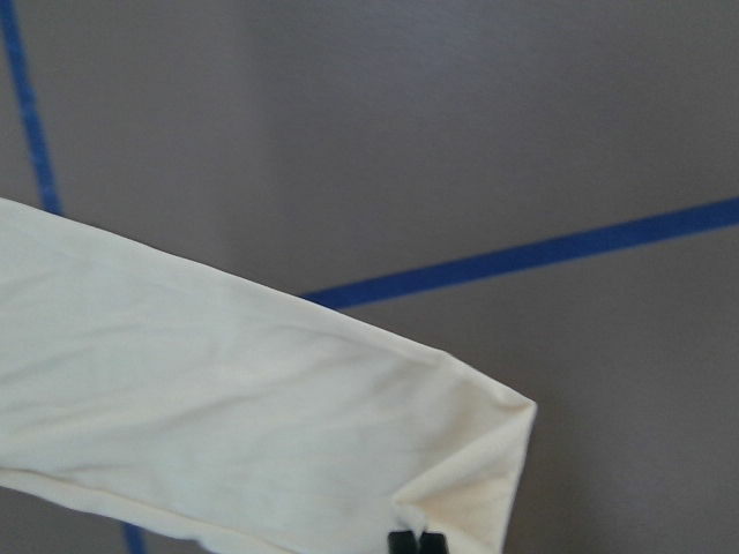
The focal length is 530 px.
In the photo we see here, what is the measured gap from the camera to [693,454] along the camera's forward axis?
20.4 cm

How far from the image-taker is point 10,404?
0.256 metres

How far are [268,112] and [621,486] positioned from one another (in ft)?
0.686

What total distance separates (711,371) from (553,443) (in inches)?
2.58

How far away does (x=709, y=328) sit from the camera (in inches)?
7.98

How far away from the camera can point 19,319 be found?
0.253 metres

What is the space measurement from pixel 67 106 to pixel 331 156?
128 mm

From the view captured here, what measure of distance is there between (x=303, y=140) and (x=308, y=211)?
30 mm

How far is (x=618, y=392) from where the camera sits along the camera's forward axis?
0.209 metres

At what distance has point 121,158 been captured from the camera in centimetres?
24.2

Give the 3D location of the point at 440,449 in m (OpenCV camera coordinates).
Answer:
(0.028, 0.071, 0.216)

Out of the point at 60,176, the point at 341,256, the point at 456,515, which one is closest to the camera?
the point at 456,515

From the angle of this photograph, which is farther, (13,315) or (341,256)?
(13,315)

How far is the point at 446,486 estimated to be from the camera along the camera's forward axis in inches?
8.09

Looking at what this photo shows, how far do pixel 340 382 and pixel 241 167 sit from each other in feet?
0.334

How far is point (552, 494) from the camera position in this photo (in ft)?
0.703

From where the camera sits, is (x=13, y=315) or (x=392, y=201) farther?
(x=13, y=315)

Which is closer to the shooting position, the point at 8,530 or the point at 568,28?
the point at 568,28

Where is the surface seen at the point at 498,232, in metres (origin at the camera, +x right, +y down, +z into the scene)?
(0.051, -0.017, 0.214)

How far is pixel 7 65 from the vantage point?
0.249 meters

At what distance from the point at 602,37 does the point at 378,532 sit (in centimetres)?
21.6

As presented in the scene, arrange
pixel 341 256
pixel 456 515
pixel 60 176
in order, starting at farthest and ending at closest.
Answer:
pixel 60 176
pixel 341 256
pixel 456 515

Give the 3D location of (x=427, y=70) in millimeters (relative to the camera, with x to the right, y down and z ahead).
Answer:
(23, -82, 215)
